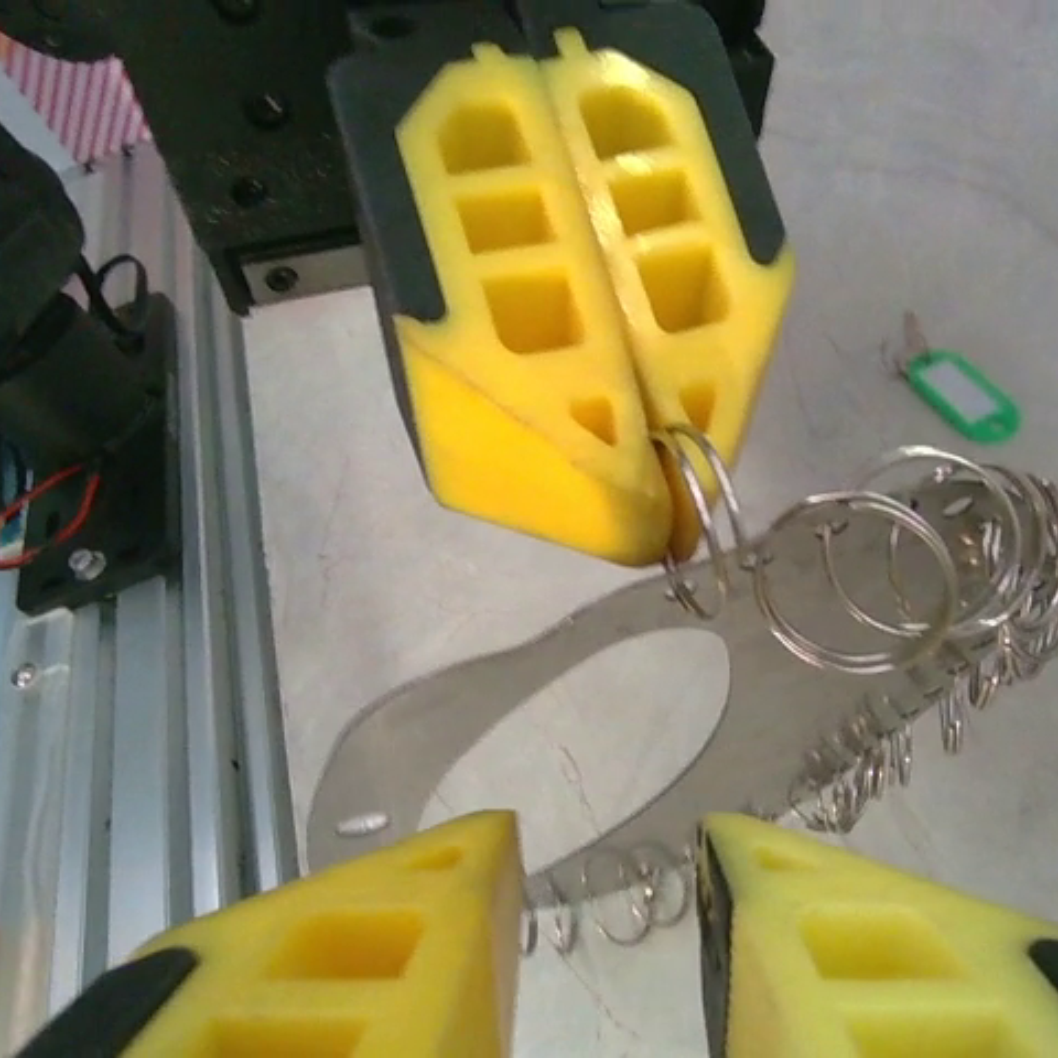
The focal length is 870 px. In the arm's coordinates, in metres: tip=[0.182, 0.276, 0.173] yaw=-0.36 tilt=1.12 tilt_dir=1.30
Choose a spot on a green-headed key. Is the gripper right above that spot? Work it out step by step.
Green-headed key: at (962, 397)
Where the gripper would land: (726, 1049)
Gap right in the image: about 0.106 m
Gap up in the image: about 0.203 m
Image right, in the arm's axes = (cos(yaw), sin(yaw)) = (cos(-0.36), sin(-0.36)) = (0.936, -0.352)
Image up, in the arm's axes = (-sin(yaw), cos(yaw)) = (0.352, 0.936)
Move = gap right * image right + gap up * image up = 0.106 * (0.936, -0.352) + 0.203 * (0.352, 0.936) = (0.171, 0.153) m
Target = tip + move = (0.182, 0.276) + (0.171, 0.153) = (0.353, 0.429) m
Distance to move = sqrt(0.171^2 + 0.153^2) = 0.229 m
Lined up (within 0.02 m)? 0.229 >= 0.02, so no
